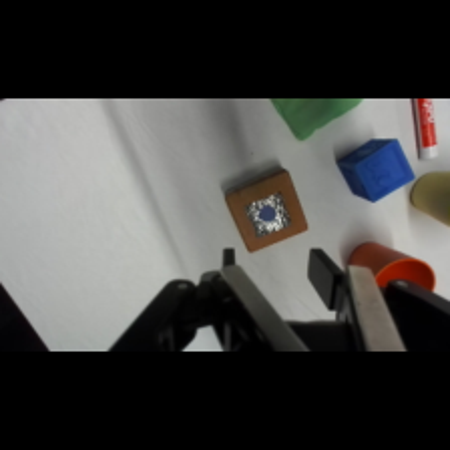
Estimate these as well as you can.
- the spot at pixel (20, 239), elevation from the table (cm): 0
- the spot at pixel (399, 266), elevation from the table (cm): 3
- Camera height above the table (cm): 36
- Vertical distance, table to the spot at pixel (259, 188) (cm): 4
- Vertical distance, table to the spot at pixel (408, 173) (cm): 5
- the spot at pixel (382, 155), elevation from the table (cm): 5
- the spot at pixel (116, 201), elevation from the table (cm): 0
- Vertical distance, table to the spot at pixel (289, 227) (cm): 4
